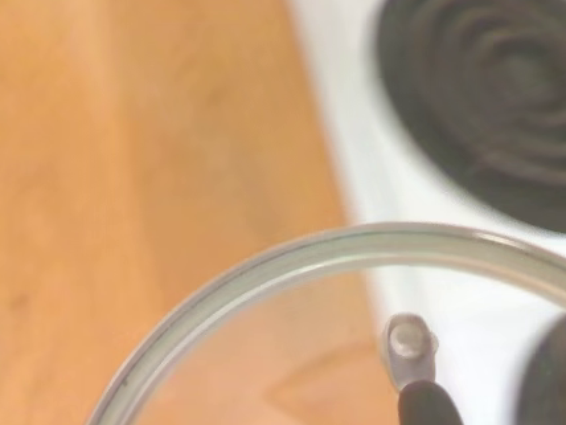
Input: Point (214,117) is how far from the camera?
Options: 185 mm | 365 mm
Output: 365 mm
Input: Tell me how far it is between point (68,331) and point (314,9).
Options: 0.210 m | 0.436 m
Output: 0.210 m
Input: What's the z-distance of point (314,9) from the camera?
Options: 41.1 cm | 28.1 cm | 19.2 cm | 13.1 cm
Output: 41.1 cm
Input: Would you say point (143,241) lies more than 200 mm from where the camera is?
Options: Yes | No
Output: Yes
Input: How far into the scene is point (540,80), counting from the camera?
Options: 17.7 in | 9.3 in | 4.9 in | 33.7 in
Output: 17.7 in
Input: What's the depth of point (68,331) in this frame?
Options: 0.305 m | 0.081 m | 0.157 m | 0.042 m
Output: 0.305 m
